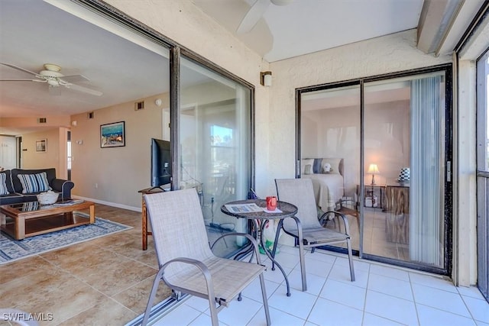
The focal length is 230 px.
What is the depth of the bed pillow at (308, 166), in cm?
313.9
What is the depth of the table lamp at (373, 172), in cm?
273.2
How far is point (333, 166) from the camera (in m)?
2.99
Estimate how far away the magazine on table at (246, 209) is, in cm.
210.9
